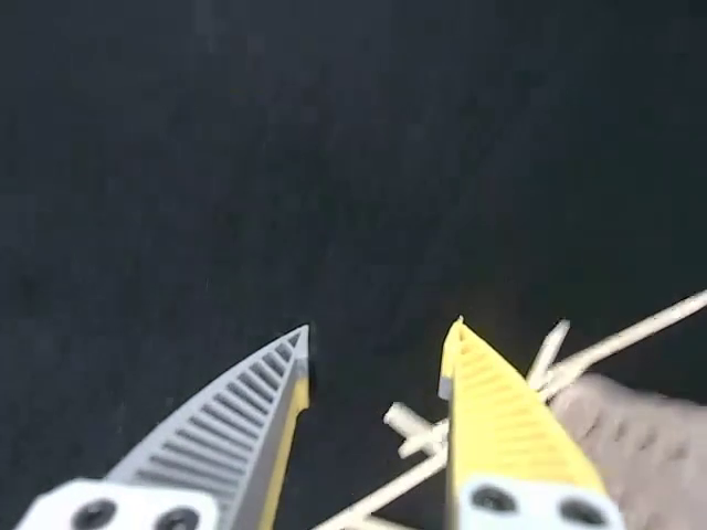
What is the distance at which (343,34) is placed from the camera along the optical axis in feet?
0.952

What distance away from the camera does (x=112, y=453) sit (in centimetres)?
23.1

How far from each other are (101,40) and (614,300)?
1.022ft

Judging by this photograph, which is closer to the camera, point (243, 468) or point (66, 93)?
point (243, 468)

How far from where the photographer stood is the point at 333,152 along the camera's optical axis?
27.3cm

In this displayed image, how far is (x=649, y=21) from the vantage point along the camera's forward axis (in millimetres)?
321

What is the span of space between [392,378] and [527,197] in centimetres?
12.7

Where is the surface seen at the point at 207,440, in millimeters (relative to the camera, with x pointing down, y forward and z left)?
(32, 90, 24)

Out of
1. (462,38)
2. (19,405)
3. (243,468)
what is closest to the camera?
(243,468)

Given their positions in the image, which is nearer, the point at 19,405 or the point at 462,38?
the point at 19,405

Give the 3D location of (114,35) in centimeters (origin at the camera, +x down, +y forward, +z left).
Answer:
(-12.0, 27.1, 12.2)

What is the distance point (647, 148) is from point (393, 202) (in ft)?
0.526

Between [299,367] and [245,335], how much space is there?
0.445ft

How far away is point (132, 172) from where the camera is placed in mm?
257

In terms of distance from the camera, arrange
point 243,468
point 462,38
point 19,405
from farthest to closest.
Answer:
1. point 462,38
2. point 19,405
3. point 243,468

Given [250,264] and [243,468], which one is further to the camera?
[250,264]

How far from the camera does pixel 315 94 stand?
0.917ft

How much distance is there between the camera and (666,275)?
284 mm

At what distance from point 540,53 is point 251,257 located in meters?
0.213

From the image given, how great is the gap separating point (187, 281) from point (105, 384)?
2.37 inches

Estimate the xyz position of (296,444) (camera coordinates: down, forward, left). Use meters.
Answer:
(0.089, 0.241, 0.022)

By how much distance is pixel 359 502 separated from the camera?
9.44 inches

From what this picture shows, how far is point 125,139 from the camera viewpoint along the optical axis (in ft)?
0.853
